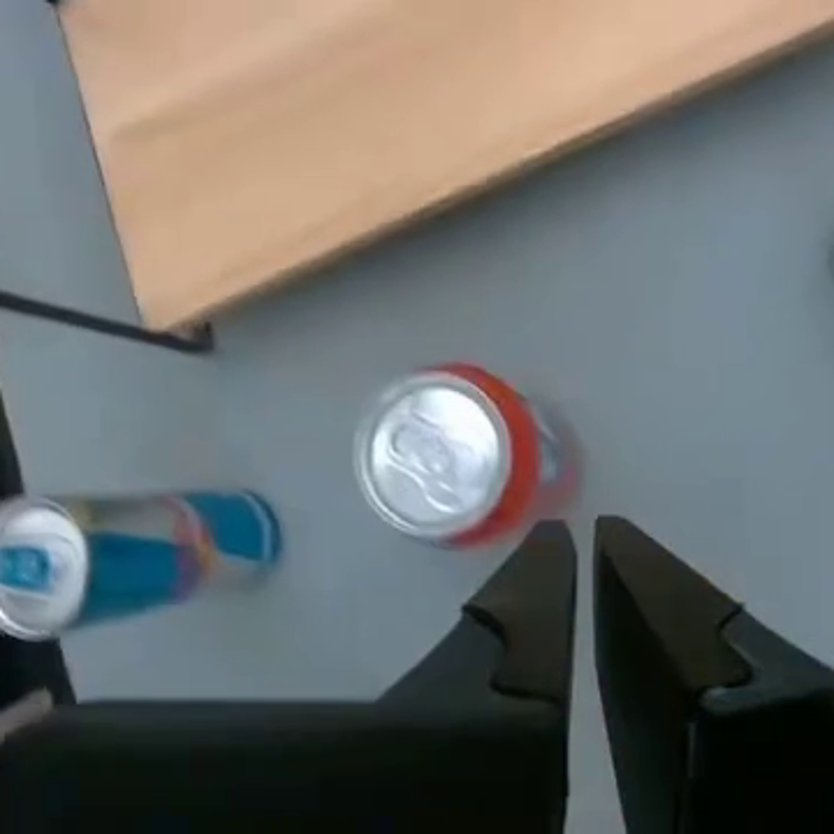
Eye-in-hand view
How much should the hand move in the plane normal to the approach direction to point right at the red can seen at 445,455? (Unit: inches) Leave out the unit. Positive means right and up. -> (-1.0, -1.6)
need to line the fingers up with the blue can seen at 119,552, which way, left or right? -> left
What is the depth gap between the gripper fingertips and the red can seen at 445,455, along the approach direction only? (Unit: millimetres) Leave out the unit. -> 132
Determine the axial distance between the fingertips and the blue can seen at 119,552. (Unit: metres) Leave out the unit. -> 0.155
